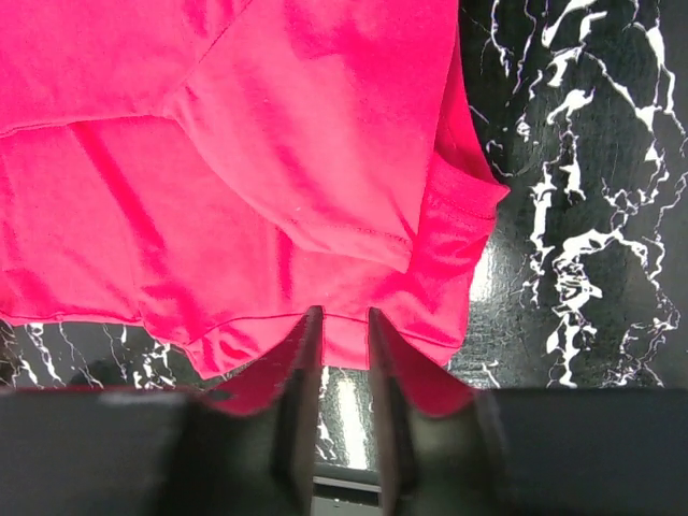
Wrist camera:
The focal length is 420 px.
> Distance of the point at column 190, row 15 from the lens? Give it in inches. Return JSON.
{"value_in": 9.3}
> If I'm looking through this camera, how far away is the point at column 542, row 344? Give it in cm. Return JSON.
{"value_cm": 26.9}
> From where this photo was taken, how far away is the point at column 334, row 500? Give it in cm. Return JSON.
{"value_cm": 38.7}
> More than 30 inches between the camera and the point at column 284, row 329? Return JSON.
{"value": false}
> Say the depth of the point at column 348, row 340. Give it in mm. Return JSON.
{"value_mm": 295}
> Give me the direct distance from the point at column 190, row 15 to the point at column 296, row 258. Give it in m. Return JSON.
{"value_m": 0.155}
